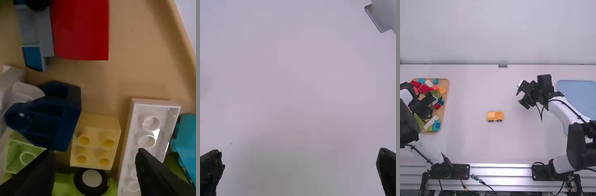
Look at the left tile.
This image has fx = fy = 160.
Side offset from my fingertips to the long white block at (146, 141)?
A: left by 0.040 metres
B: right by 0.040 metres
B
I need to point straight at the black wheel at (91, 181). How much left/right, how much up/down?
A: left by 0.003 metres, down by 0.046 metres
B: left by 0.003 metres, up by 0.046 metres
A
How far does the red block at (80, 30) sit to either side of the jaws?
left by 0.007 metres
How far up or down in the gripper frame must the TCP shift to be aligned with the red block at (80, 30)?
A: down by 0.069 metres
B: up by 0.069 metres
B
